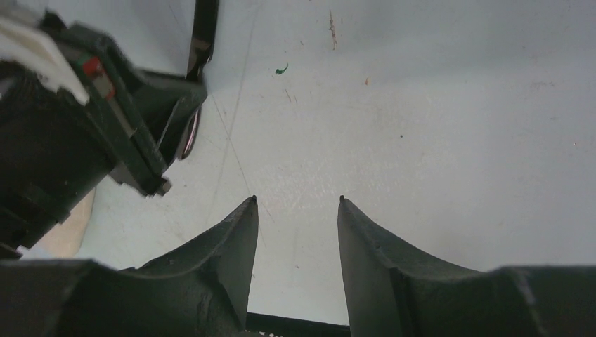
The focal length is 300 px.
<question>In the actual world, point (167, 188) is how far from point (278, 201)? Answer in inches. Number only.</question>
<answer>4</answer>
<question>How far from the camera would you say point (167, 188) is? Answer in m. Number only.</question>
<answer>0.20</answer>
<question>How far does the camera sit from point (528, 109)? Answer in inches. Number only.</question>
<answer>7</answer>
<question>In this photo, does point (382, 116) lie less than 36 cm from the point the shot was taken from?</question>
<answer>yes</answer>
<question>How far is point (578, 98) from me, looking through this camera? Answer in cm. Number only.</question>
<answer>16</answer>
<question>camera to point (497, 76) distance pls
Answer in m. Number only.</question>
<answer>0.17</answer>
